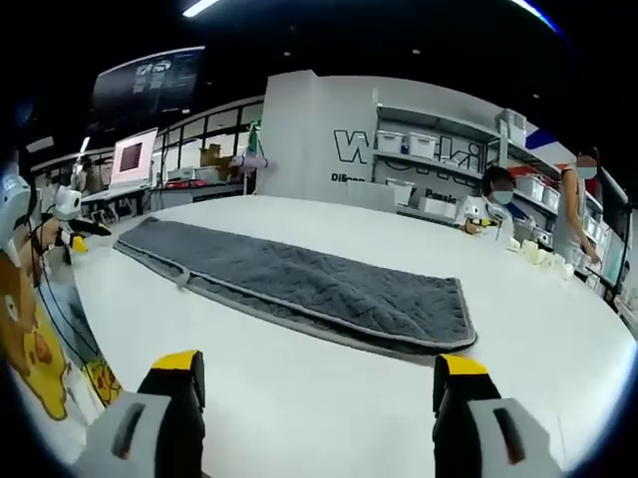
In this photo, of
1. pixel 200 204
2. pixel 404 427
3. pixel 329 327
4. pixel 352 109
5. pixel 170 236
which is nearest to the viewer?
pixel 404 427

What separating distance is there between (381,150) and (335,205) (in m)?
1.292

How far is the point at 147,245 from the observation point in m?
0.319

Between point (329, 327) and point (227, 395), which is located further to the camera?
point (329, 327)

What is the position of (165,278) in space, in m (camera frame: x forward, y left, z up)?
(0.260, 0.239, -0.035)

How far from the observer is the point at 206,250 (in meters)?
0.320

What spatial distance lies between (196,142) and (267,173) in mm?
2823

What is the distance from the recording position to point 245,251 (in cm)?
33.4

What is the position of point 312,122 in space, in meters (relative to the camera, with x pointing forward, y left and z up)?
(2.528, 0.114, 1.877)

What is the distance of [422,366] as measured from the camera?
0.537 feet

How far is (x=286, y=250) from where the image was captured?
350 millimetres

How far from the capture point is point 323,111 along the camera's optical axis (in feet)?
7.980

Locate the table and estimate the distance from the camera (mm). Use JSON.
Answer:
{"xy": [329, 418], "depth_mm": 116}

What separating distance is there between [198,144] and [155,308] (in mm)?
5285

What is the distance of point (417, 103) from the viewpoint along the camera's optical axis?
2.025 meters

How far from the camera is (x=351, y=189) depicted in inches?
60.84

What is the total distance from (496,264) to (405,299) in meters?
0.508

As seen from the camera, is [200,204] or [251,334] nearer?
[251,334]
